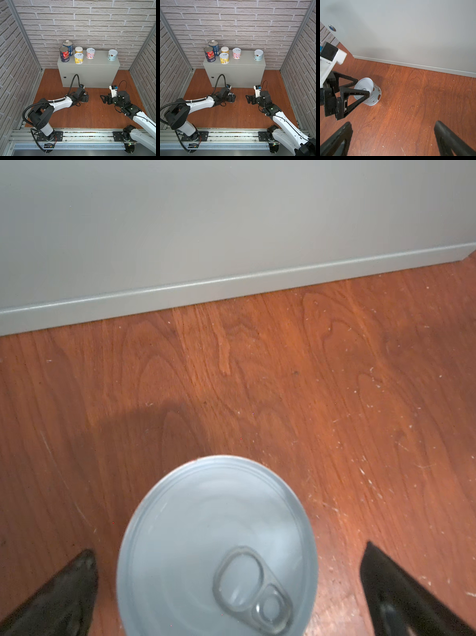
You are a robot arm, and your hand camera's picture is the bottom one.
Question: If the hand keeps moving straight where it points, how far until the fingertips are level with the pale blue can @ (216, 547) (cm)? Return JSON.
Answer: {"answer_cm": 0.7}

